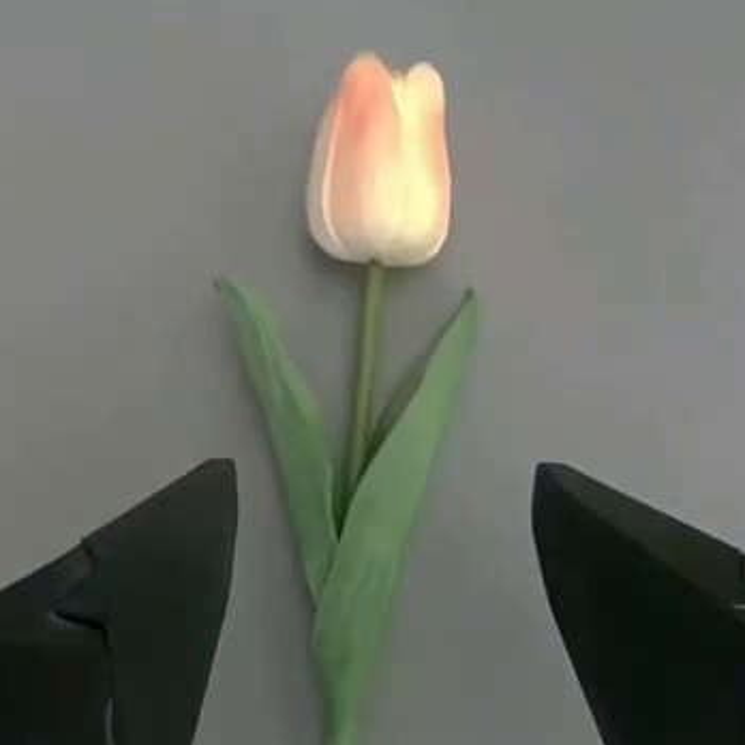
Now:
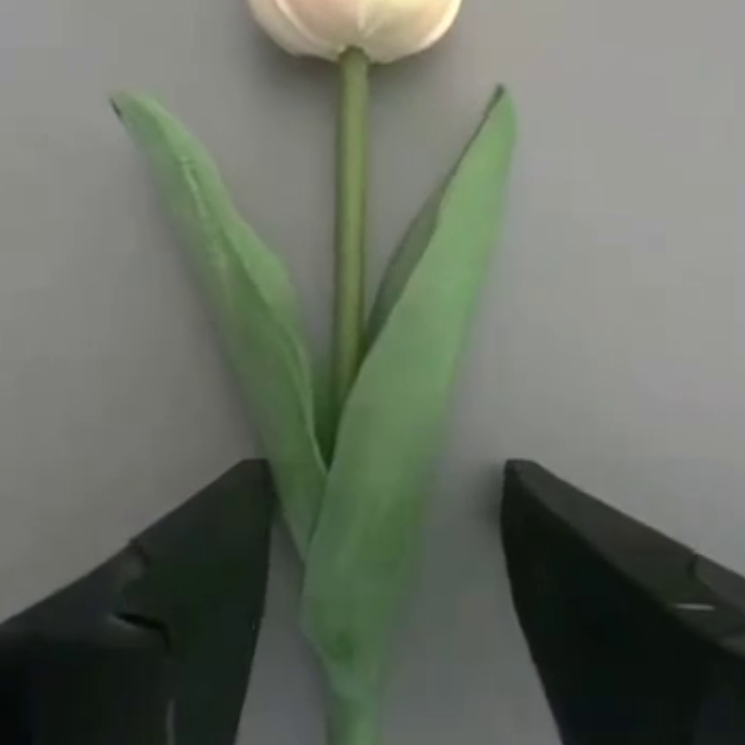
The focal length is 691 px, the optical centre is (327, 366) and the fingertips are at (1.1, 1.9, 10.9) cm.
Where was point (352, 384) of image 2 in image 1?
[359, 482]
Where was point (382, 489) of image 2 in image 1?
[376, 554]
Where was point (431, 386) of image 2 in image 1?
[413, 484]
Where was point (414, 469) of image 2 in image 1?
[399, 539]
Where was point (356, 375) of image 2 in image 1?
[362, 476]
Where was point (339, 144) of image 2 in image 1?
[361, 318]
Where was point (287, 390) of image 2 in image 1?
[314, 484]
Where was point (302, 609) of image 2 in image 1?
[312, 637]
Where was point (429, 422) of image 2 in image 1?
[411, 507]
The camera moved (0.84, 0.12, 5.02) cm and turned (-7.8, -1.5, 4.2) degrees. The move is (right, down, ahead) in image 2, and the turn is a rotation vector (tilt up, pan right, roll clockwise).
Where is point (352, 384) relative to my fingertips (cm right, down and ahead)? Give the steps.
Match in image 1: (359, 482)
Lens distortion: small
Corrected for the turn = (359, 482) rotated by (7.8, 1.5, -4.2) degrees = (382, 384)
Shift in x = 382 - 352 = 30 px
Pixels from centre = 382 - 327 = 55 px
Depth = (focal length · move right - pixels from centre · move ahead) / shift = (691 · 0.84 - 55 · 5.02) / 30 = (580.44 - 276.1) / 30 = 304.34 / 30 = 10.1 cm
Right of the camera = (x - centre x) · depth / focal length = (352 - 327) · 10.1 / 691 = 0.4 cm
Down from the camera = (y - centre y) · depth / focal length = (384 - 366) · 10.1 / 691 = 0.3 cm
Offset = (right, down, depth) - fingertips = (0.4, 0.3, 10.1) - (1.1, 1.9, 10.9) = (-0.7, -1.6, -0.8) cm
Between the fingers? maybe
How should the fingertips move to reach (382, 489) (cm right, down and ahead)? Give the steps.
Match in image 1: (376, 554)
Lens distortion: small
Corrected for the turn = (376, 554) rotated by (7.8, 1.5, -4.2) degrees = (403, 452)
Shift in y = 452 - 489 = -37 px
Pixels from centre = 452 - 366 = 86 px
Depth = (focal length · move down - pixels from centre · move ahead) / shift = (691 · 0.12 - 86 · 5.02) / (-37) = (82.92 - 431.72) / (-37) = -348.8 / (-37) = 9.4 cm
Right of the camera = (x - centre x) · depth / focal length = (382 - 327) · 9.4 / 691 = 0.7 cm
Down from the camera = (y - centre y) · depth / focal length = (489 - 366) · 9.4 / 691 = 1.7 cm
Offset = (right, down, depth) - fingertips = (0.7, 1.7, 9.4) - (1.1, 1.9, 10.9) = (-0.4, -0.2, -1.5) cm
Between the fingers? yes
